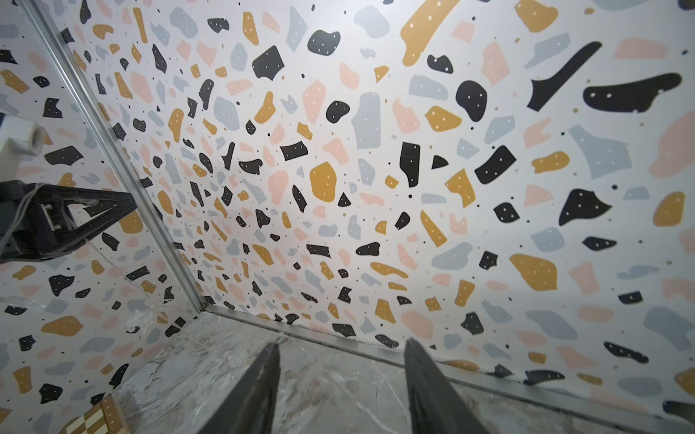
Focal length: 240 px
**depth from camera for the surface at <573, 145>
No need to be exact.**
Around 10in.

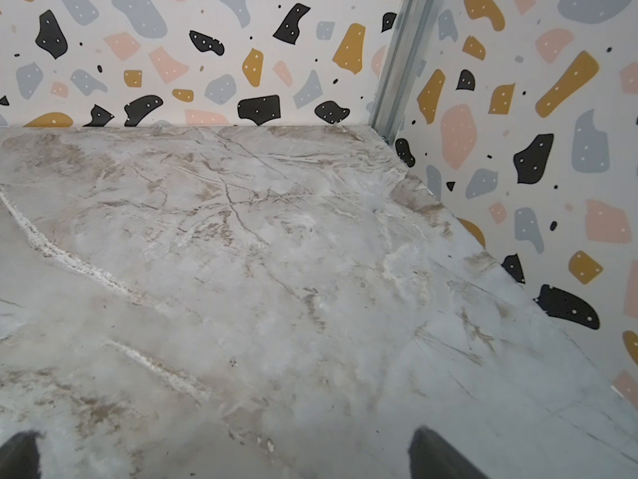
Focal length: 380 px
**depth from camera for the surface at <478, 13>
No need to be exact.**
Around 17in.

